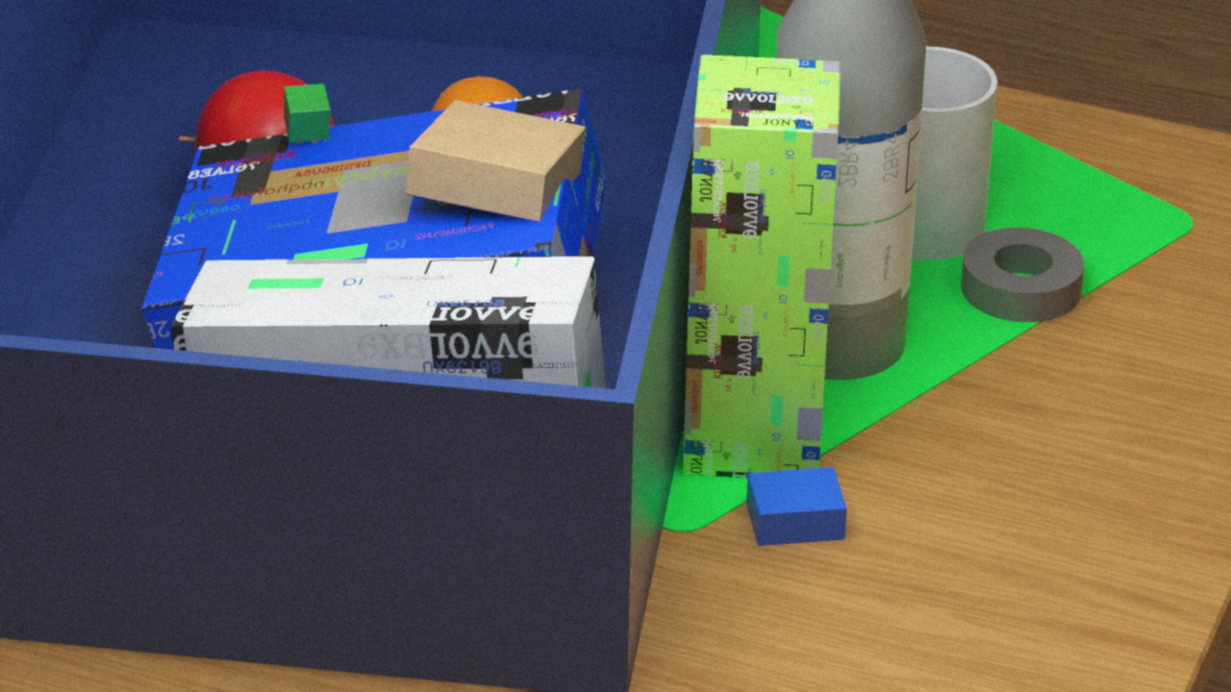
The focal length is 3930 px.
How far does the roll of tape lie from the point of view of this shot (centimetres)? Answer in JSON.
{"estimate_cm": 211}

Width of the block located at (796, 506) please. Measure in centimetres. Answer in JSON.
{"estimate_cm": 5}

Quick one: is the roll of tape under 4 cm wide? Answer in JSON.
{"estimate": false}

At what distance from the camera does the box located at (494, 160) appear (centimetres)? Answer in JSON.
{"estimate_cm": 195}

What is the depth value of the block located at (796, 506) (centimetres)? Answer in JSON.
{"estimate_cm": 194}

